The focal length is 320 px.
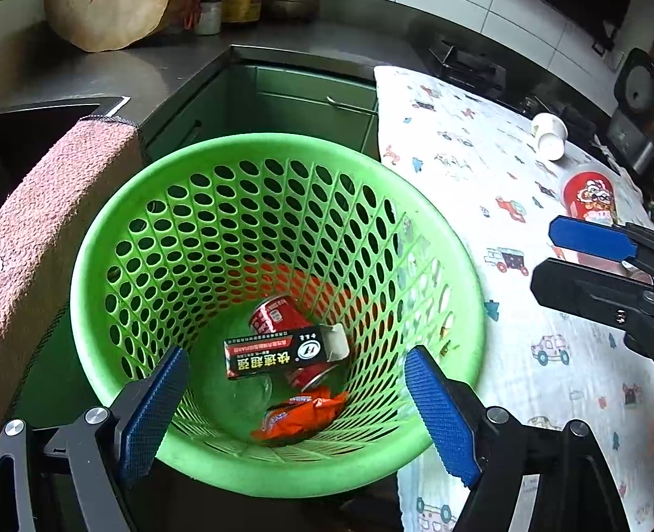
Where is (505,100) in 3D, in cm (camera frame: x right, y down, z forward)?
(51.1, -45.5, 70.8)

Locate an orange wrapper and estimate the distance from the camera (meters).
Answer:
[300,411], 0.306 meters

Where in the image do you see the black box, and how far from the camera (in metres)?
(279, 356), 0.317 metres

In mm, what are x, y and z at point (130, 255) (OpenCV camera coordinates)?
(-146, -8, 207)

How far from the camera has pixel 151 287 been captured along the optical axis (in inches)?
9.77

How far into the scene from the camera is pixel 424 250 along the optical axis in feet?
0.824

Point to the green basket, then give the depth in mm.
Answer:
(279, 469), 121 mm

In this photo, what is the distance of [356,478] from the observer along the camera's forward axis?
0.402ft

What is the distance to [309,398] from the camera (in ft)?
1.064

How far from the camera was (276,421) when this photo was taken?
0.972 feet

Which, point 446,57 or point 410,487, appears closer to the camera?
point 410,487

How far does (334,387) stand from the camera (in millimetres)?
363

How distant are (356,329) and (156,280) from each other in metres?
0.225

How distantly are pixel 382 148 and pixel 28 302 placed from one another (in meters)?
0.451

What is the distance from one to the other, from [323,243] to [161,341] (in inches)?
7.58

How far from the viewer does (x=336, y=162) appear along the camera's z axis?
10.86 inches

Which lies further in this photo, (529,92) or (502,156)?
(529,92)

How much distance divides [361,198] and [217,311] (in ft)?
0.752

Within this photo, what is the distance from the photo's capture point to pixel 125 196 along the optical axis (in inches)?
7.59

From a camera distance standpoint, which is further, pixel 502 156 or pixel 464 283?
pixel 502 156

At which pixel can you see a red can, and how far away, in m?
(269, 316), 0.367 m
